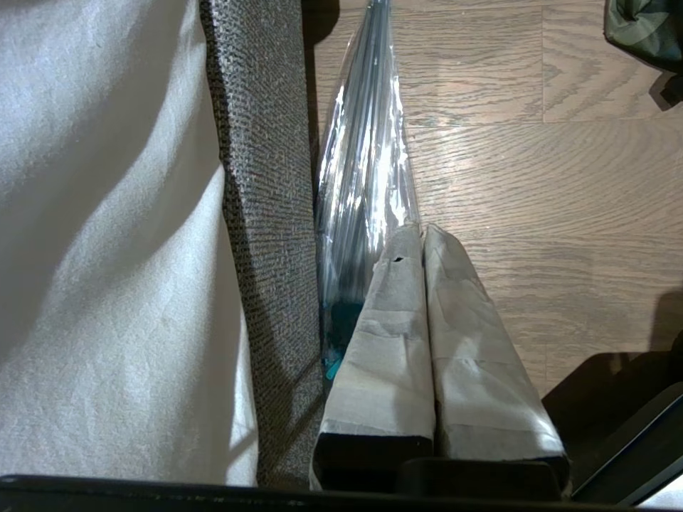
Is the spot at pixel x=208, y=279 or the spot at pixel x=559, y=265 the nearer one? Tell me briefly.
I'd say the spot at pixel x=208, y=279.
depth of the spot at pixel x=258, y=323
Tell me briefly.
It's about 27.0 centimeters away.
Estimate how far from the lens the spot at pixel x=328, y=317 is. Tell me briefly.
Around 49.0 centimeters.
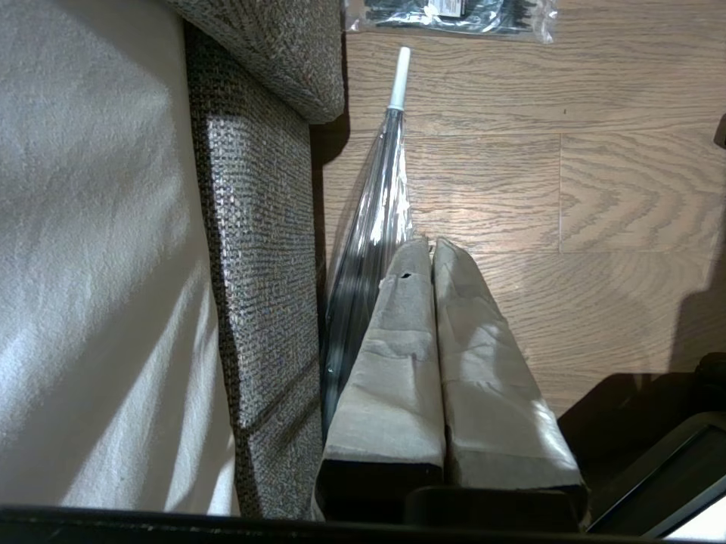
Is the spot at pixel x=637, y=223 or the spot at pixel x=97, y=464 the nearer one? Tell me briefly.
I'd say the spot at pixel x=97, y=464.
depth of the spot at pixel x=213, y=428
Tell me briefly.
It's about 22.6 centimeters away.
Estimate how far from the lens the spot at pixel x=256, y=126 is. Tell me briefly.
Around 28.1 centimeters.
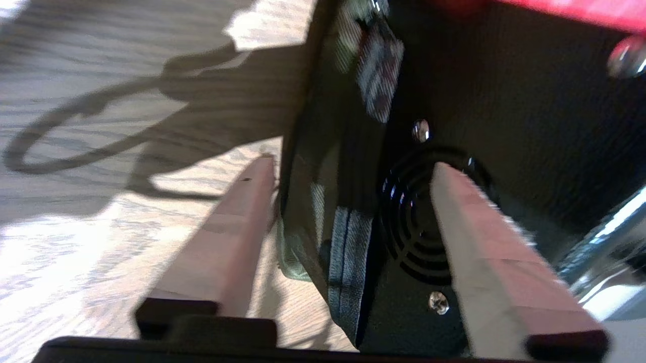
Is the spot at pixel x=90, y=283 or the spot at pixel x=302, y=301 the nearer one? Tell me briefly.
I'd say the spot at pixel x=90, y=283.
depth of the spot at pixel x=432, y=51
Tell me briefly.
It's about 13.3 centimeters away.
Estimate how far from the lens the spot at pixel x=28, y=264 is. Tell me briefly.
Around 18.4 centimeters.
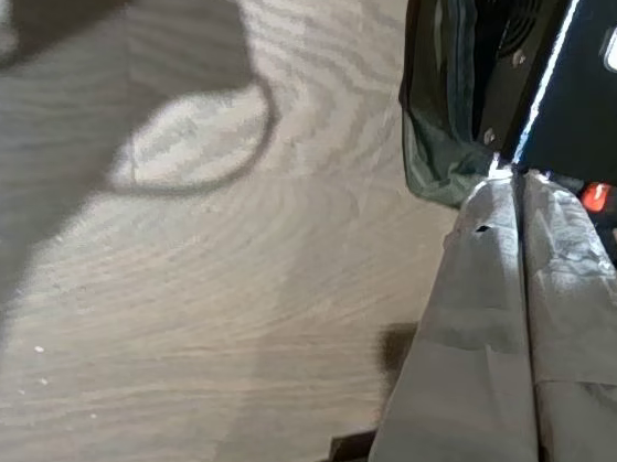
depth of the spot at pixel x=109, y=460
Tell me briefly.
It's about 56.3 centimeters away.
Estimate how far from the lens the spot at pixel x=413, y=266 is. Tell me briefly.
Around 58.2 centimeters.
